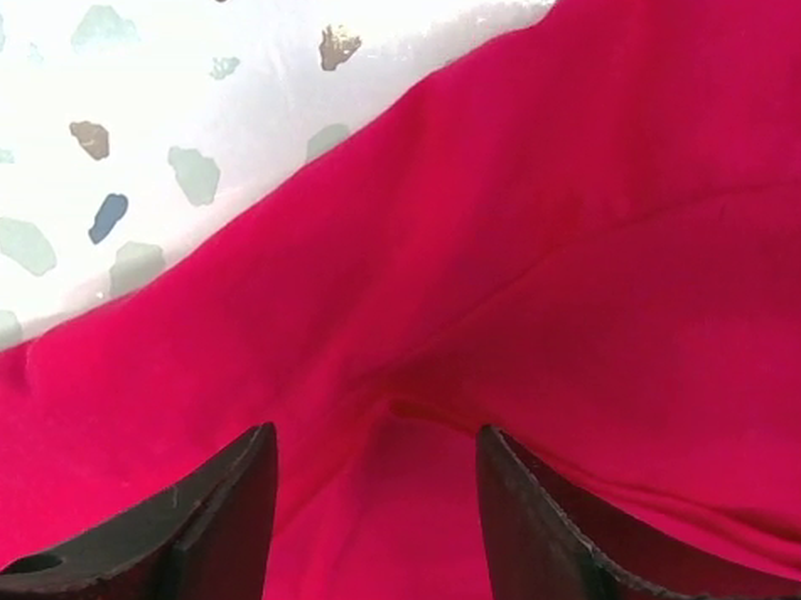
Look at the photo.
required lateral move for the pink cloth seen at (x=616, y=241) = right
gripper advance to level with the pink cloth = 1.2 in
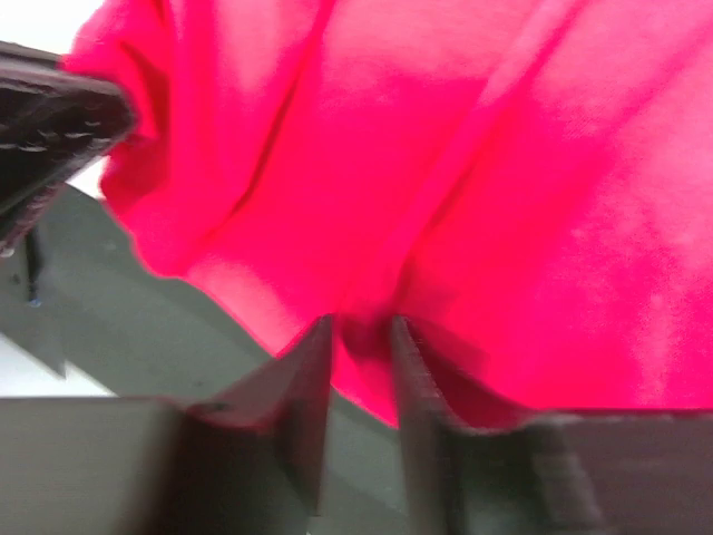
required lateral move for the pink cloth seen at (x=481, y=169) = right
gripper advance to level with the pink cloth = 0.7 in
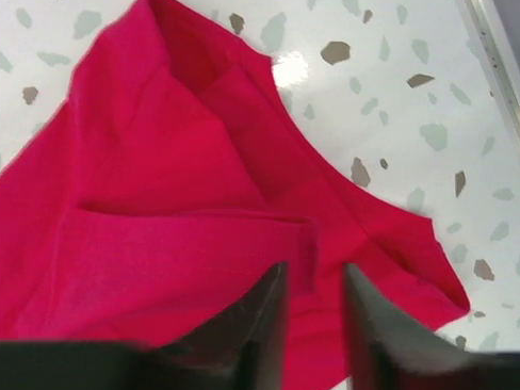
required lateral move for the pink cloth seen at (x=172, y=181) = left
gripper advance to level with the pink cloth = 4.1 in
